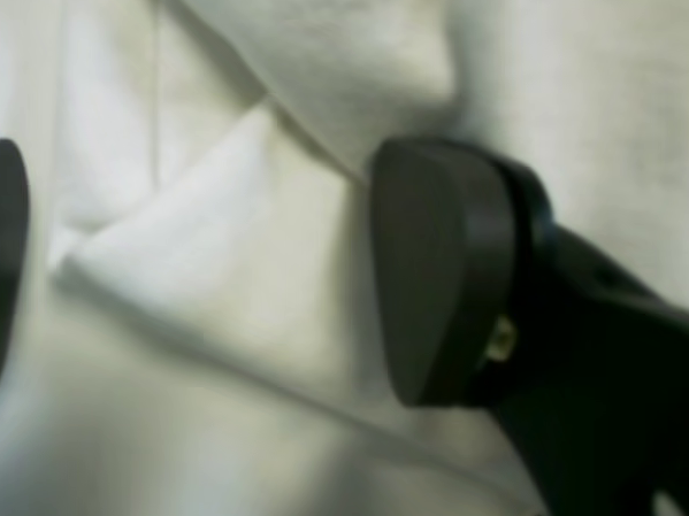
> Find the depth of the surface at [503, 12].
12.1 centimeters
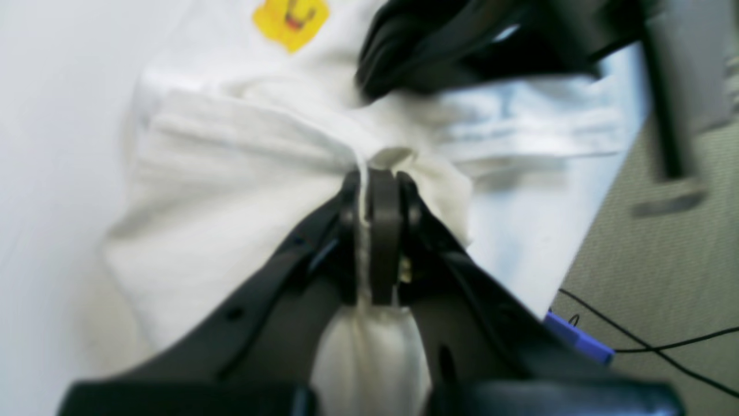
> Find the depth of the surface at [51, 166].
14.5 centimeters
